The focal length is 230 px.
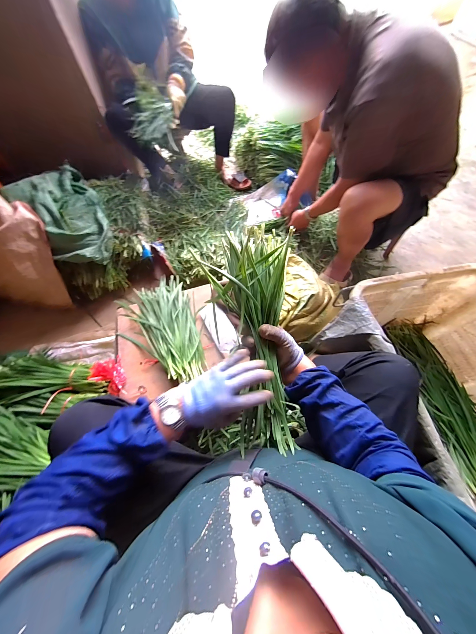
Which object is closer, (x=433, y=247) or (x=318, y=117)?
(x=318, y=117)

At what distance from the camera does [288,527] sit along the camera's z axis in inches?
9.09

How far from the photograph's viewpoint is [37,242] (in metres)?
0.906

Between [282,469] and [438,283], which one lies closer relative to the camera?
[282,469]

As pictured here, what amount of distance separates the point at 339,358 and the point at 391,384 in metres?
0.176

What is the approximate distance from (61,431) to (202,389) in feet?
0.929

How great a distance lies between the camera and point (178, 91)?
114.2 cm

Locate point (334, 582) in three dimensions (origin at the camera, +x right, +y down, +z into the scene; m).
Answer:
(0.070, 0.193, 0.168)

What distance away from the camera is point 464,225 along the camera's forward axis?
4.306 ft

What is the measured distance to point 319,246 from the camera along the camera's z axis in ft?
3.812

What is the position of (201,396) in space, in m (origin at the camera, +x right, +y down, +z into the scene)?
(-0.061, 0.134, 0.391)

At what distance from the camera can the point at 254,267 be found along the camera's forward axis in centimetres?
43.0

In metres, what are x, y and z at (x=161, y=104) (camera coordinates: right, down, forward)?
(-0.356, -0.986, 1.076)

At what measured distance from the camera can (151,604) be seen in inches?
7.61

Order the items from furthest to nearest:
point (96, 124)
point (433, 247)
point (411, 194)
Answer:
point (433, 247), point (96, 124), point (411, 194)

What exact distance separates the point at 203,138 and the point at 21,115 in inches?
45.71

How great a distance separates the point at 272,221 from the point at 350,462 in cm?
113.2

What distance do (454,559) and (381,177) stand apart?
93.5cm

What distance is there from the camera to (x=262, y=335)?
435 millimetres

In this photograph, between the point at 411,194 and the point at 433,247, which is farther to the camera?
the point at 433,247

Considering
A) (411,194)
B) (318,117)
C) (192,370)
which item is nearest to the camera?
(192,370)

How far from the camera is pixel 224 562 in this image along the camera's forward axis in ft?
0.702

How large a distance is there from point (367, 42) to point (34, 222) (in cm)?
119.2
